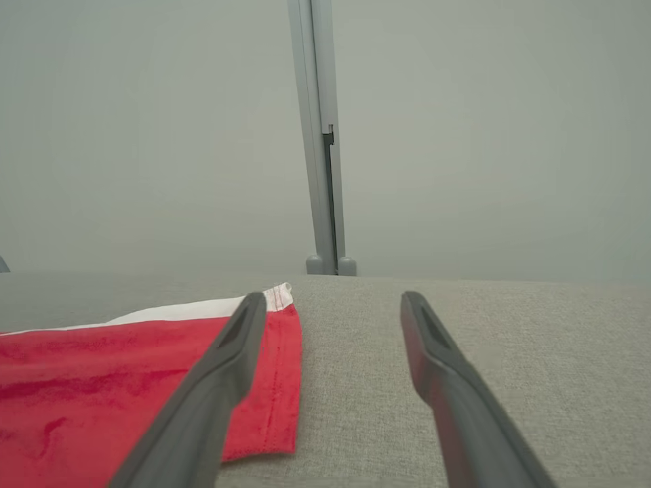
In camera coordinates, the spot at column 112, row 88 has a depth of 69.6 cm.
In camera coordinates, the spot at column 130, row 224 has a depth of 83.1 cm.
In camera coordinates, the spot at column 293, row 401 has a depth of 19.7 cm.
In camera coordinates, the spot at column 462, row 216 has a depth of 64.6 cm.
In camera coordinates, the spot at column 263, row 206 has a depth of 73.2 cm.
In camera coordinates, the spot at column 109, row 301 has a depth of 37.2 cm.
